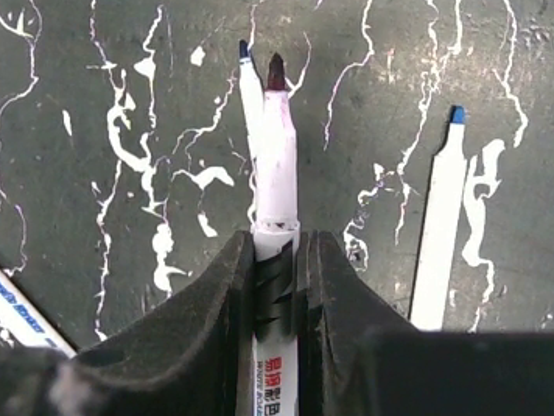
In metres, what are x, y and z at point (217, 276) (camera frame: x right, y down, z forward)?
(-0.010, 0.012, 0.110)

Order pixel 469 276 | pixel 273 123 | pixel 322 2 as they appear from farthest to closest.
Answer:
pixel 469 276 → pixel 322 2 → pixel 273 123

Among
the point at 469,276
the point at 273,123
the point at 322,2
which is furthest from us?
the point at 469,276

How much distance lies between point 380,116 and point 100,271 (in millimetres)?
132

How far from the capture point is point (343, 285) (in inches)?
4.10

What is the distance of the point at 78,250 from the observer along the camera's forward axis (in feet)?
0.85

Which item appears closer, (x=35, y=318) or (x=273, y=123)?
(x=273, y=123)

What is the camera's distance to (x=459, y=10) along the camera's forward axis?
225mm

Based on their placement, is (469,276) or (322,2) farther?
(469,276)

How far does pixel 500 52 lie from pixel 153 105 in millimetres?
137

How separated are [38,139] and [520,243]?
20.0 cm

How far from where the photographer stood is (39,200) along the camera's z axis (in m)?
0.26

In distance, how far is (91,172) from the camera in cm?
25.2

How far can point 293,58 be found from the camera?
235mm

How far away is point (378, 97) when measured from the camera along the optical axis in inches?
9.28

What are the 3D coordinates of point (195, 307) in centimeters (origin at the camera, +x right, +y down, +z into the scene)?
(-1.2, 1.5, 9.6)

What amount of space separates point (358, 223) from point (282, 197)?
114mm

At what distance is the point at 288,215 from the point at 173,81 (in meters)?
0.12

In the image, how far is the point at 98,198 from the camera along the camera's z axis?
0.26 m

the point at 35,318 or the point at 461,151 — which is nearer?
the point at 461,151

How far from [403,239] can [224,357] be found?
183 mm

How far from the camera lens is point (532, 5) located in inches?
8.77

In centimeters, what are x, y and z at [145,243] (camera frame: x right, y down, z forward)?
(-5.4, 1.4, 25.7)
